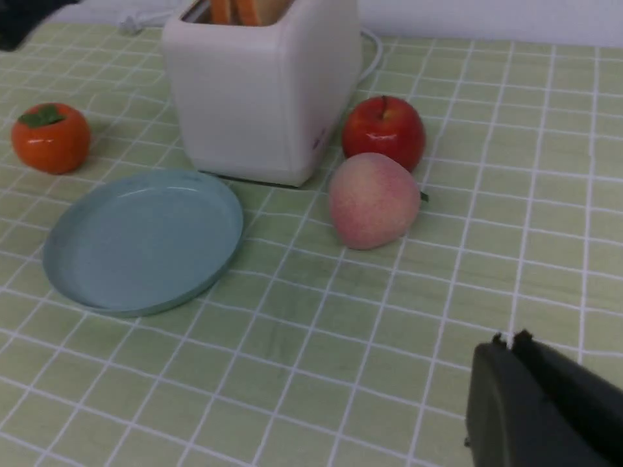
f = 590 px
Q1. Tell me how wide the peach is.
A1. 7.7 centimeters

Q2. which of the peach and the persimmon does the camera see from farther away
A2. the persimmon

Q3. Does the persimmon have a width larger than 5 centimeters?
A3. yes

